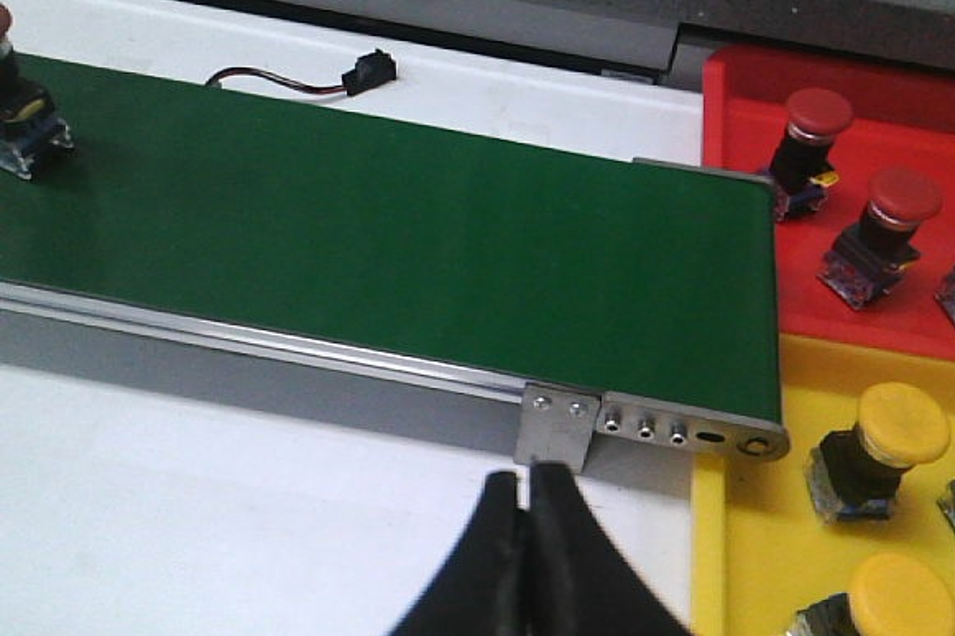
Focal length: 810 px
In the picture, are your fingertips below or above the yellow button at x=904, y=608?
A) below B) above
B
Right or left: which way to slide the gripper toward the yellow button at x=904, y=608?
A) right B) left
A
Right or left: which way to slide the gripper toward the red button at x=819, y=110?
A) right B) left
A
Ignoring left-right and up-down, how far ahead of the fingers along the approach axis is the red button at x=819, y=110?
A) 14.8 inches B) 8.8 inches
A
